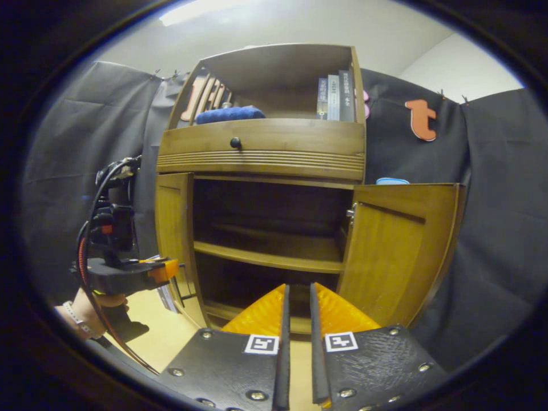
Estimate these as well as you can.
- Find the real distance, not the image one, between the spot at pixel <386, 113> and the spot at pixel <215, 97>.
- 30.8 inches.
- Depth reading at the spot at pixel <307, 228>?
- 26.4 inches.
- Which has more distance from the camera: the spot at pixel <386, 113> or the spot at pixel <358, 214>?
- The spot at pixel <386, 113>.
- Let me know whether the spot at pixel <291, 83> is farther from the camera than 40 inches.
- No.
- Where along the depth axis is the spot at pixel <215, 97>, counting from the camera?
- 26.1 inches.
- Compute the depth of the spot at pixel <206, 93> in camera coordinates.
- 23.9 inches.
